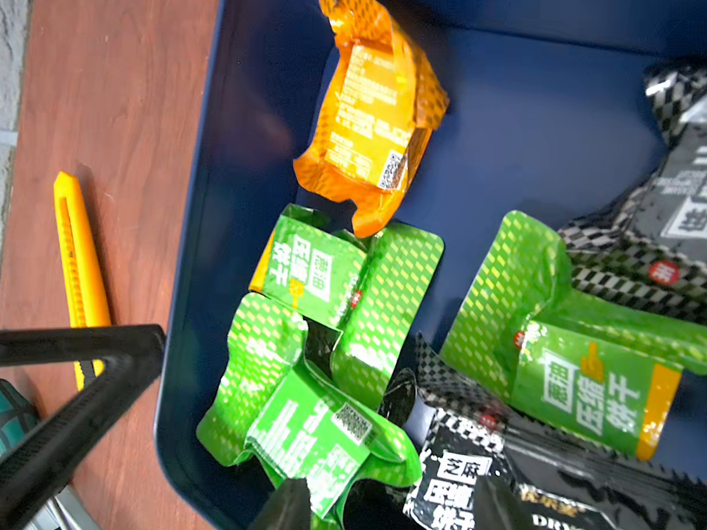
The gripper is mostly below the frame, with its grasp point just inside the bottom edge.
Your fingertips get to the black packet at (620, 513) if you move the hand 2.4 inches right, 0.5 inches down and 0.3 inches forward.
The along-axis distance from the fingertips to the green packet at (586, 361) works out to 1.2 inches.
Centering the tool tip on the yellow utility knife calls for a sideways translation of 8.5 inches left.
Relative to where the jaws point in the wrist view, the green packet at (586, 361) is 0.7 inches up.
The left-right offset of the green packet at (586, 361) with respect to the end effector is 2.2 inches right.
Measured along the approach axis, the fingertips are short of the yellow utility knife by 6.6 inches.
